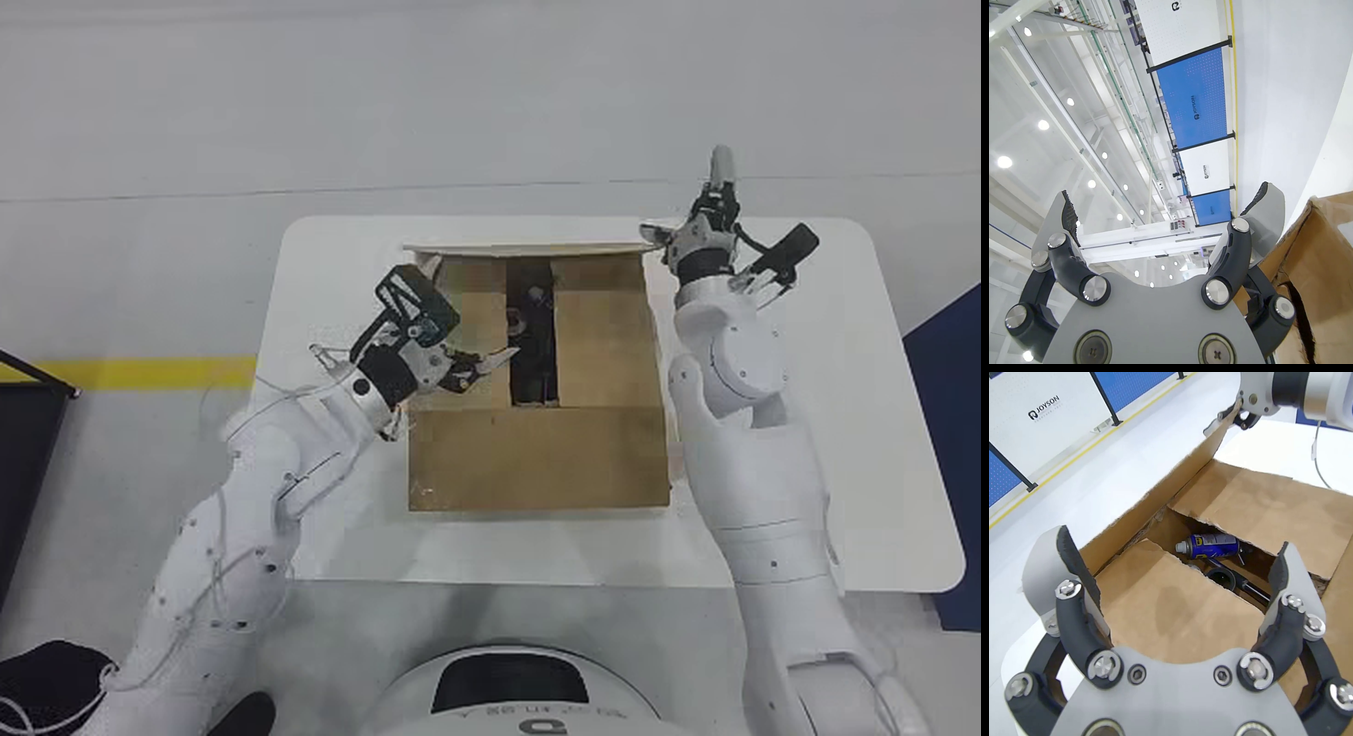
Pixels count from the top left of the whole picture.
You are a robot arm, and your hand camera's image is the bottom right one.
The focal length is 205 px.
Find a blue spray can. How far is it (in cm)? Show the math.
Pixel: (1211, 545)
Endpoints: (1175, 548), (1239, 545)
Apparent size = √((1239 - 1175)² + (548 - 545)²) = 64 px
Actual size ≈ 11.6 cm
Distance = focal length × actual size / apparent size = 205 × 11.6 / 64 = 37.2 cm
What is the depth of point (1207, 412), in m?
2.352
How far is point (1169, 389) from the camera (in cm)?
321.5
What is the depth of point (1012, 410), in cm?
201.8
